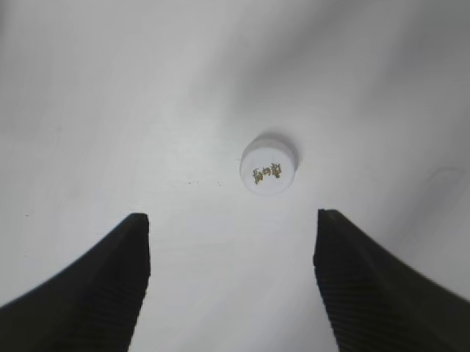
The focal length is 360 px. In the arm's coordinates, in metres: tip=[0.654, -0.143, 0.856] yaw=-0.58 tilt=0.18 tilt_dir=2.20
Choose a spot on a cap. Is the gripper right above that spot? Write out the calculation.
Cap: at (267, 169)
Going straight down, the gripper lands at: (249, 177)
Error right in the picture ≈ 0.008 m
Error up in the picture ≈ 0.005 m
Picture right, in the arm's axes = (cos(yaw), sin(yaw)) = (cos(-0.58), sin(-0.58)) = (0.836, -0.548)
Picture up, in the arm's axes = (-sin(yaw), cos(yaw)) = (0.548, 0.836)
Move = error right · picture right + error up · picture up = 0.008 · (0.836, -0.548) + 0.005 · (0.548, 0.836) = (0.009, 0.000) m
Target = tip + move = (0.654, -0.143) + (0.009, 0.000) = (0.663, -0.143) m
Distance to move = √(0.009² + 0.000²) = 0.009 m
Lined up (within 0.02 m)? 0.009 < 0.02, so yes
